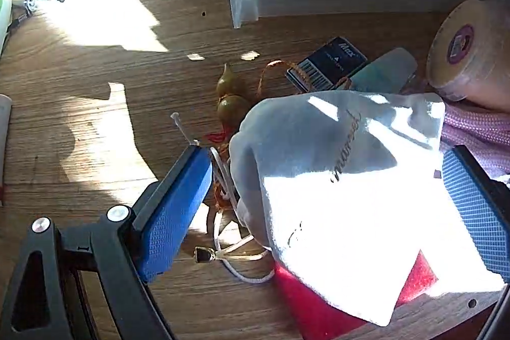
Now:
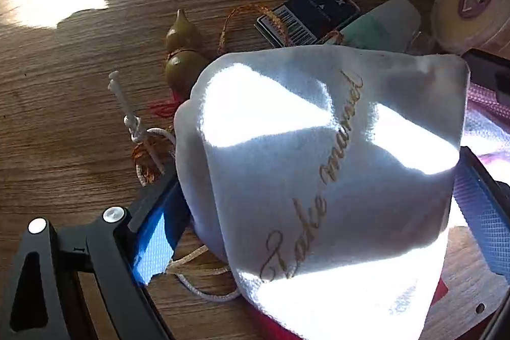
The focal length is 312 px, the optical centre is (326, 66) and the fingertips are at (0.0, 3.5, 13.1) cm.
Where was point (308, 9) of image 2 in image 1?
[326, 61]
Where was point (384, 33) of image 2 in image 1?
[385, 78]
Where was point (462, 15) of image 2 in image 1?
[450, 61]
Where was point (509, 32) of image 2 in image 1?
[483, 72]
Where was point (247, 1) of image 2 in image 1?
[278, 55]
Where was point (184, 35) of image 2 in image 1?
[230, 83]
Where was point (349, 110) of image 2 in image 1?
[350, 136]
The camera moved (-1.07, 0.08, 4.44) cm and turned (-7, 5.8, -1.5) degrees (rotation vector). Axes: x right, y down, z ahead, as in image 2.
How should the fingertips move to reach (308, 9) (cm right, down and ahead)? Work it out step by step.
Same point in image 1: (326, 61)
Lens distortion: small
Corrected for the turn = (326, 61) rotated by (7, -5.8, 1.5) degrees = (295, 22)
Disparity in x = 295 − 308 = -13 px
Pixels from centre = 295 − 326 = -31 px
Depth = (focal length × move right − pixels from centre × move ahead) ÷ disparity = (312 × (-1.07) − (-31) × 4.44) ÷ (-13) = (-333.84 − (-137.64)) ÷ (-13) = -196.2 ÷ (-13) = 15.1 cm
Right of the camera = (x − centre x) × depth ÷ focal length = (308 − 326) × 15.1 ÷ 312 = -0.9 cm
Down from the camera = (y − centre y) × depth ÷ focal length = (9 − 66) × 15.1 ÷ 312 = -2.8 cm
From the fingertips = (right, down, depth) − fingertips = (-0.9, -2.8, 15.1) − (0.0, 3.5, 13.1) = (-0.9, -6.3, 2.0) cm
Would the fingertips close on that exact spot? no
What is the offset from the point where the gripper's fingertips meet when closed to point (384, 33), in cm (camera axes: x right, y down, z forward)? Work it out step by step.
Same point in image 1: (385, 78)
Lens distortion: small
Corrected for the turn = (385, 78) rotated by (7, -5.8, 1.5) degrees = (353, 41)
Disparity in x = 353 − 384 = -31 px
Pixels from centre = 353 − 326 = 27 px
Depth = (focal length × move right − pixels from centre × move ahead) ÷ disparity = (312 × (-1.07) − 27 × 4.44) ÷ (-31) = (-333.84 − 119.88) ÷ (-31) = -453.72 ÷ (-31) = 14.6 cm
Right of the camera = (x − centre x) × depth ÷ focal length = (384 − 326) × 14.6 ÷ 312 = 2.7 cm
Down from the camera = (y − centre y) × depth ÷ focal length = (33 − 66) × 14.6 ÷ 312 = -1.5 cm
From the fingertips = (right, down, depth) − fingertips = (2.7, -1.5, 14.6) − (0.0, 3.5, 13.1) = (2.7, -5.0, 1.5) cm
Would the fingertips close on that exact spot? no
